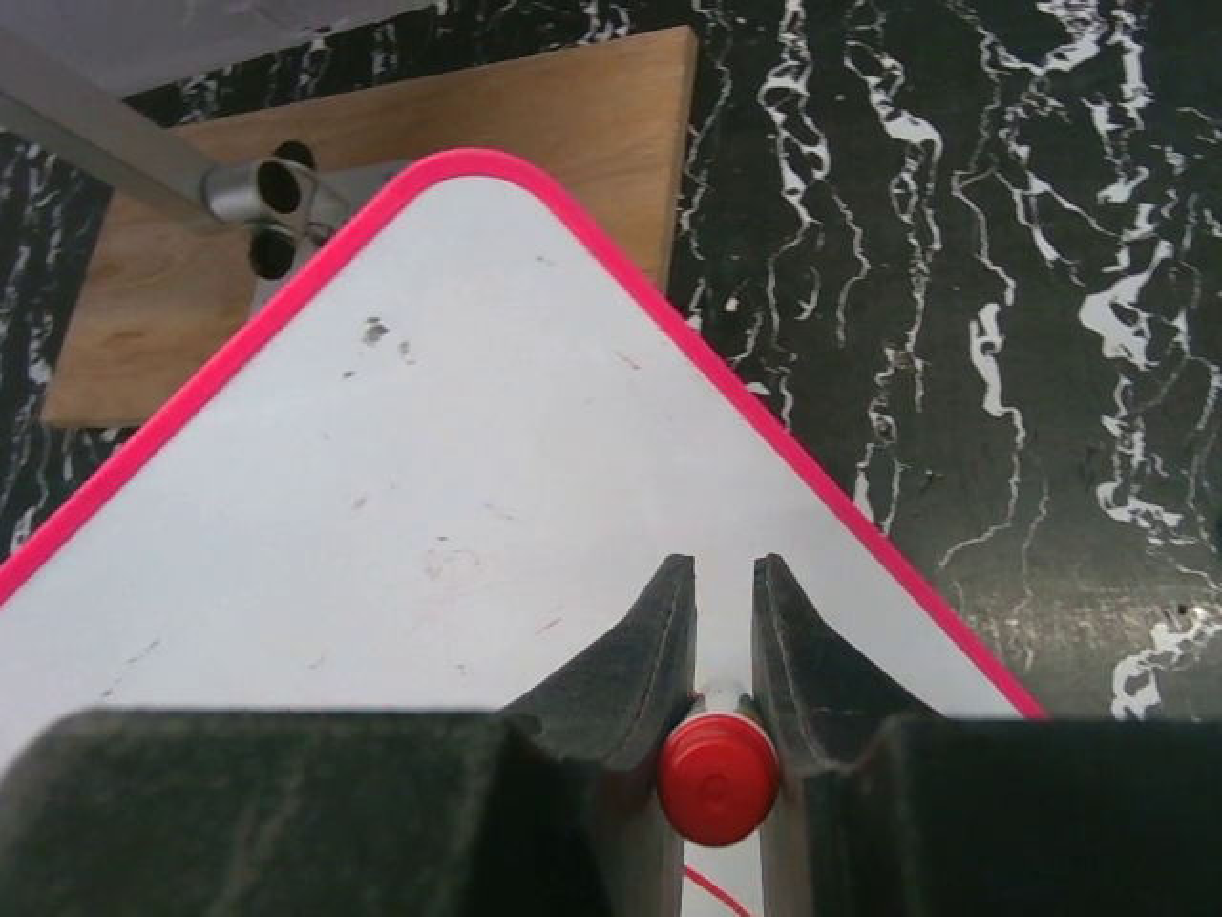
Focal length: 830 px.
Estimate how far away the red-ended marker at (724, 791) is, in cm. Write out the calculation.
Actual span: about 1.4 cm
Edge pixels: (688, 715), (746, 836)
Span in pixels = sqrt((746 - 688)^2 + (836 - 715)^2) = 134 px
Distance = focal length * actual span / span in pixels = 830 * 1.4 / 134 = 8.7 cm
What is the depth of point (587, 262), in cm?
19.6
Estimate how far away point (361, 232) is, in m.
0.183
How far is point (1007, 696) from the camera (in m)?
0.253
